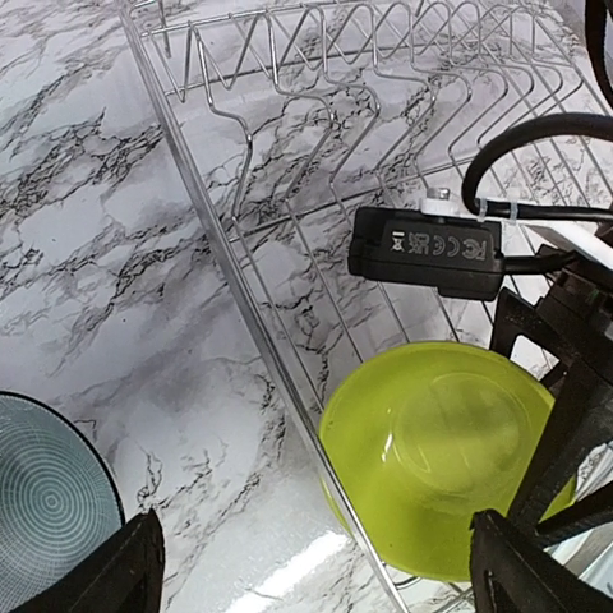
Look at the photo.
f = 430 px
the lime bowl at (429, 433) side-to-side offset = 2.1 inches right
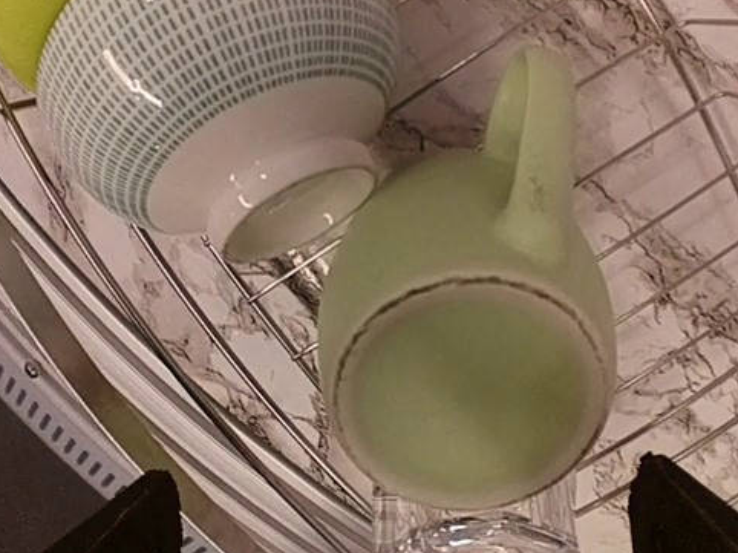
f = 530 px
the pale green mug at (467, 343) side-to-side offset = 0.4 inches right
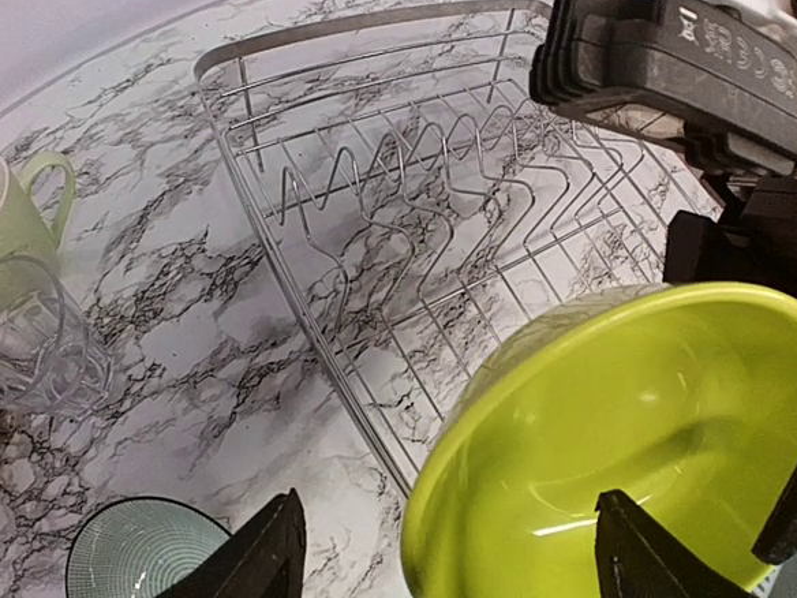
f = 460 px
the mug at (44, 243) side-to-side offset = 11.4 inches left
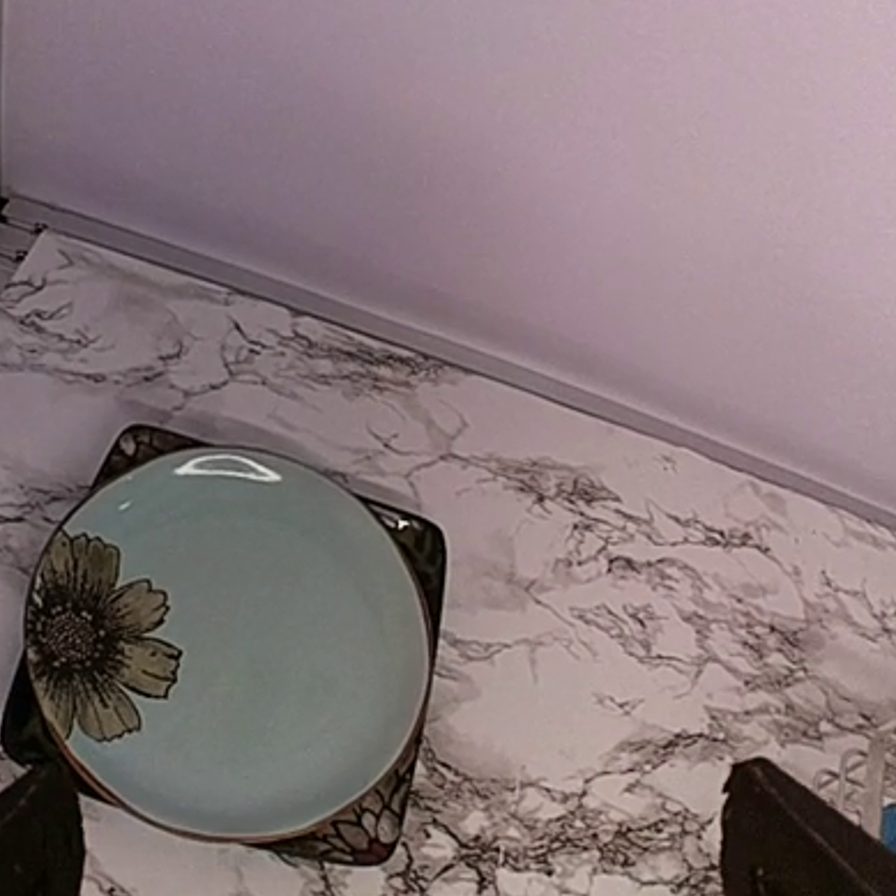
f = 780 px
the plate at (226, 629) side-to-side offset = 3.3 inches left
